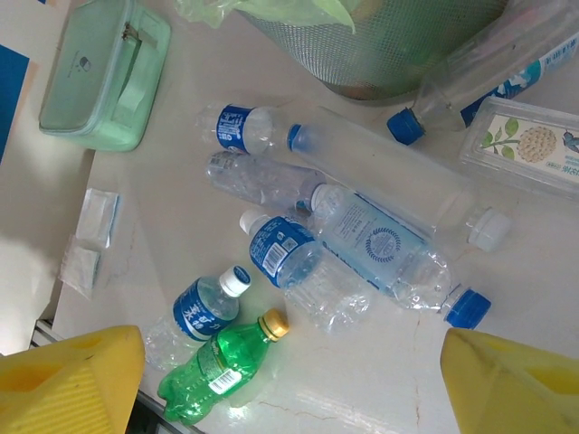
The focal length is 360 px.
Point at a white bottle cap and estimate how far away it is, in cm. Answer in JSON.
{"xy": [491, 228], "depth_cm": 26.1}
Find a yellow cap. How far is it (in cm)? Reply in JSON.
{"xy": [274, 325], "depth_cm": 36.6}
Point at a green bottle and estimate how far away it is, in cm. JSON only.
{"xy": [230, 357], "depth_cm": 35.9}
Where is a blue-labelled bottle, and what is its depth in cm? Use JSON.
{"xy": [208, 306], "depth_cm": 38.2}
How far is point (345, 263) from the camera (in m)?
0.32
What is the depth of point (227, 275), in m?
0.39
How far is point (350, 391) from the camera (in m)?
0.34
